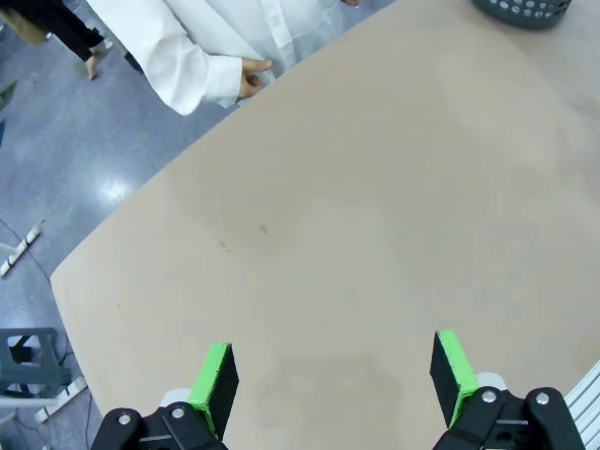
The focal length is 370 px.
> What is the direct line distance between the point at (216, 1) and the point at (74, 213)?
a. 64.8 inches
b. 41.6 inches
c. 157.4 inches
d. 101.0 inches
a
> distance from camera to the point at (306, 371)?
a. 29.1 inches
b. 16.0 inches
b
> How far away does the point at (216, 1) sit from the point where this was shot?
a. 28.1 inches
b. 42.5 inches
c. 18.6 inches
c
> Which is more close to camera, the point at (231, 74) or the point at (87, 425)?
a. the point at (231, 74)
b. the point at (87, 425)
a
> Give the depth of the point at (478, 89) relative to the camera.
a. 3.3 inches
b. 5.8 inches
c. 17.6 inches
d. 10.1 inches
c
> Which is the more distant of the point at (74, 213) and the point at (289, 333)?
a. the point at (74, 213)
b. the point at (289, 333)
a
